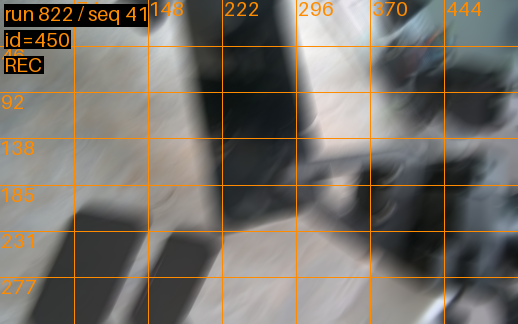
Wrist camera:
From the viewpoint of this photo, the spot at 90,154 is 26.5cm away.
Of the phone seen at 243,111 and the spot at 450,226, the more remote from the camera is the phone seen at 243,111.
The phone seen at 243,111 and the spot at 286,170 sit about 4.4cm from each other.
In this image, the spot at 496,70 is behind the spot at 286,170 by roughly 12.8cm.
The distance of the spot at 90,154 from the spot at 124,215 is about 7.6cm.
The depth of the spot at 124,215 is 29.4cm.
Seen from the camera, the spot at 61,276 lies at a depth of 28.6cm.
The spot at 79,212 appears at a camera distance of 27.3cm.
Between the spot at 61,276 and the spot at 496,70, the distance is 57.9cm.
